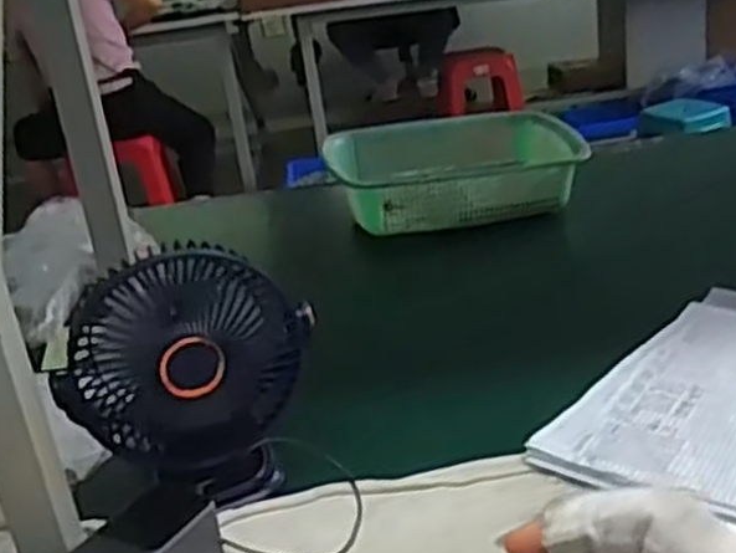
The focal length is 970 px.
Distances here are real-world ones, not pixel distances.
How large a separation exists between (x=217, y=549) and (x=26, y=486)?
0.126m

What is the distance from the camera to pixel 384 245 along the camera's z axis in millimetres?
1243

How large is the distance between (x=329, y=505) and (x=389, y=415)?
592 millimetres

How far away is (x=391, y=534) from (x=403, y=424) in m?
0.626

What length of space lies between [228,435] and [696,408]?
0.337 meters

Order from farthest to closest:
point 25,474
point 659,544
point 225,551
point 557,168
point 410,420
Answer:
1. point 410,420
2. point 557,168
3. point 225,551
4. point 25,474
5. point 659,544

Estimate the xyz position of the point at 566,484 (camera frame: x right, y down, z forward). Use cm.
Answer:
(13.5, 14.1, 65.5)

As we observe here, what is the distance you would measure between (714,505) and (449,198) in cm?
60.7

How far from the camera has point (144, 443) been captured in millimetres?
665

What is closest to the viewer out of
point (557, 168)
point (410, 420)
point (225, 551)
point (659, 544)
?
point (659, 544)

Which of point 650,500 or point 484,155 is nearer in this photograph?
point 650,500

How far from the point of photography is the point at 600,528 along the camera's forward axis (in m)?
0.232

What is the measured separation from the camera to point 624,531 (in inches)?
9.03

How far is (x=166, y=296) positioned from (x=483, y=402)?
65.2 centimetres

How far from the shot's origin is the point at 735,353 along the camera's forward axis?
2.513 feet

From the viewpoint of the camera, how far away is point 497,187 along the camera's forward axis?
1140 mm

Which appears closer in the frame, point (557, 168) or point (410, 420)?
point (557, 168)

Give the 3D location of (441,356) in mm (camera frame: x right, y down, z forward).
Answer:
(95, 102, 1248)

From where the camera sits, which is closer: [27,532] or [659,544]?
[659,544]

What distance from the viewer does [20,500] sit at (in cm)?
58.1

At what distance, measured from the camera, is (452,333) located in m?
1.246

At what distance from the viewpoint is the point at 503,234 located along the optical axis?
3.985 feet

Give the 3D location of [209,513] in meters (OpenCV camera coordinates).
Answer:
(-0.100, 0.150, 0.627)
